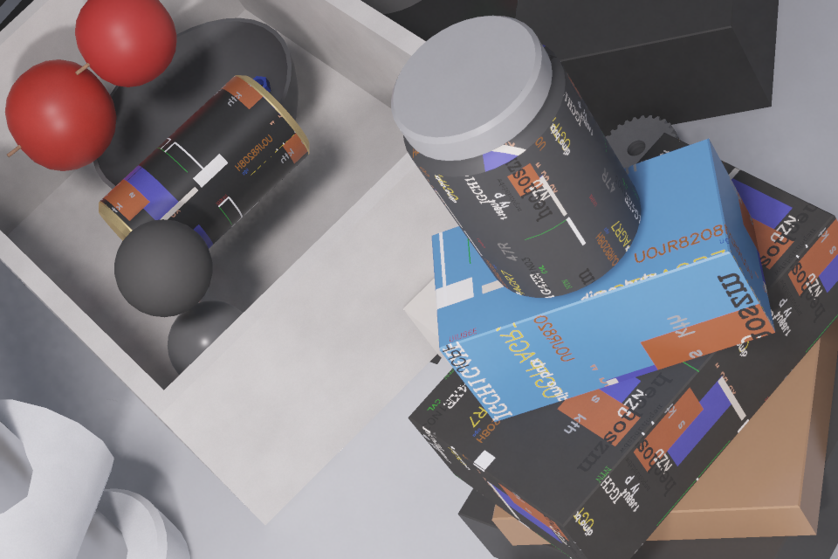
grip width for the ball at 163,268: 5.6 cm.
width of the jar at 516,156 in scene: 7.3 cm.
length estimate for the jar at 516,156: 12.8 cm.
the box at 624,314/the can at 211,165 closer to camera: The box.
